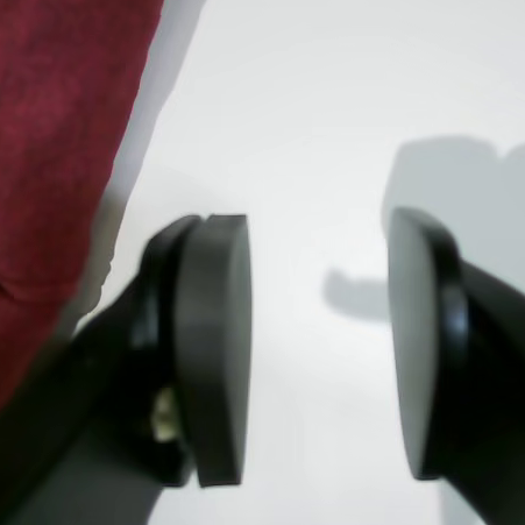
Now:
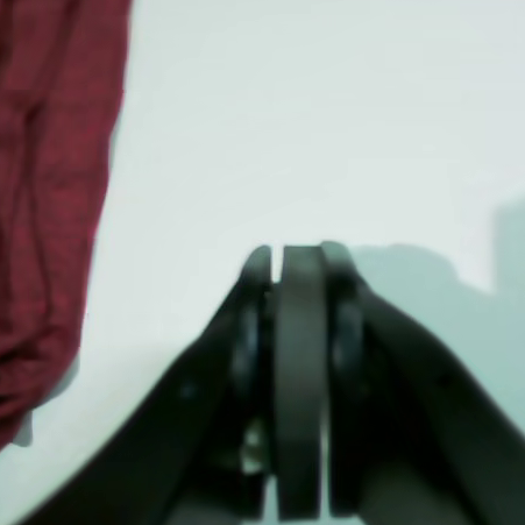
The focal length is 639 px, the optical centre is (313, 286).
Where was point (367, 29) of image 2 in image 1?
[494, 234]
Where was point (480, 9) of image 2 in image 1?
out of view
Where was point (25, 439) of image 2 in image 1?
hidden
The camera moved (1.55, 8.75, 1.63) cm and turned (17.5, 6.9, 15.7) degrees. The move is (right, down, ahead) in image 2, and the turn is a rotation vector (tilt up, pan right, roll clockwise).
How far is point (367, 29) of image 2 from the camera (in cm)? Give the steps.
In image 1: (494, 234)
Lens distortion: small
Without the rotation = (494, 234) rotated by (-17.5, -6.9, -15.7) degrees = (421, 392)
Shift in y = 392 − 29 = 363 px
Pixels from centre = 392 − 286 = 106 px
Depth = (focal length × move down − pixels from centre × move ahead) / shift = (639 × 8.75 − 106 × 1.63) / 363 = (5591.25 − 172.78) / 363 = 5418.47 / 363 = 14.9 cm
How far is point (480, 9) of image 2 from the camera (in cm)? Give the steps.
In image 1: out of view, so can't triangulate
Depth by eye ≈ 14.4 cm
